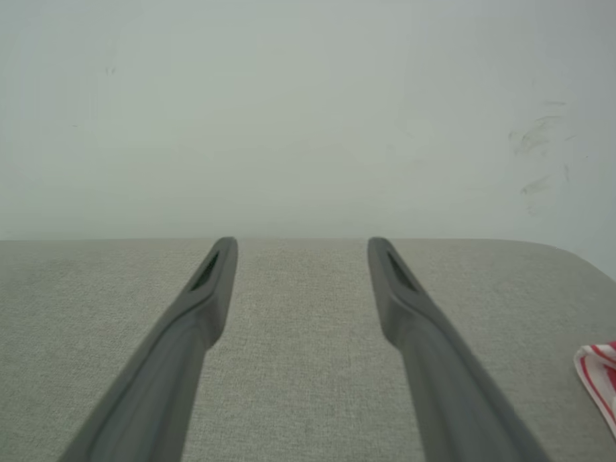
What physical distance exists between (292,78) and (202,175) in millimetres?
245

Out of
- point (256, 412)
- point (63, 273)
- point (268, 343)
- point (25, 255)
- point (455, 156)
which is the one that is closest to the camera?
point (256, 412)

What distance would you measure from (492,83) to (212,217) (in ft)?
1.81

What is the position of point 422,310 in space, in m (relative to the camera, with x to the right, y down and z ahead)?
(0.027, 0.019, 0.080)

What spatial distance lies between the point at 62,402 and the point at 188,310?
0.25 meters

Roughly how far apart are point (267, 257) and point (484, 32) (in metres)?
0.47

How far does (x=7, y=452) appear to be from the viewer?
0.20 meters

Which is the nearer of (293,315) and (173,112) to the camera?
(293,315)

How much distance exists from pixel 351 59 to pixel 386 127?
12.5 centimetres

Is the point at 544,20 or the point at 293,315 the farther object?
the point at 544,20

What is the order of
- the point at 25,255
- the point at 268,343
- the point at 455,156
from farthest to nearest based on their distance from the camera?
1. the point at 455,156
2. the point at 25,255
3. the point at 268,343

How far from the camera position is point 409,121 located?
0.56 m

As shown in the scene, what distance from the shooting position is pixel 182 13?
520 mm

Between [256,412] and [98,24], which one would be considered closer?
[256,412]

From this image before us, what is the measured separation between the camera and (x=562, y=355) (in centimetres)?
27.1

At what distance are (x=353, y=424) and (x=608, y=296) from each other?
1.058 feet

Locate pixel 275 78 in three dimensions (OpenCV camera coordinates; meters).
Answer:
(-0.054, -0.258, 0.550)

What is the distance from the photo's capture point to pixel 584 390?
9.53 inches

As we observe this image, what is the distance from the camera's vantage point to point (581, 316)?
317mm

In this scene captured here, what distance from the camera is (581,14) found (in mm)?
478

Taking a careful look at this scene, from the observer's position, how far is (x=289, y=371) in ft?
0.84

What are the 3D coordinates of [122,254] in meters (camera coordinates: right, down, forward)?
(-0.259, 0.033, 0.451)

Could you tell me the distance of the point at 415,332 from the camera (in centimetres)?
7.7
